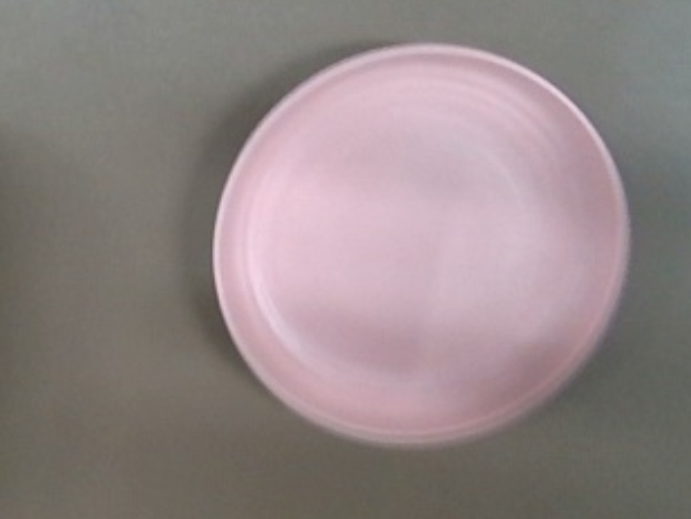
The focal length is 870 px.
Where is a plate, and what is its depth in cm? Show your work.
Location: (421, 222)
Edge pixels: (215, 244), (627, 244)
Size in the image = 627 - 215 = 412 px
Actual size ≈ 20.0 cm
Depth = focal length · actual size / size in the image = 870 · 20.0 / 412 = 42.2 cm
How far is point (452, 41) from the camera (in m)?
0.411
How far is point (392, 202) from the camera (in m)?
0.429
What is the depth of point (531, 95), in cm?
40.5
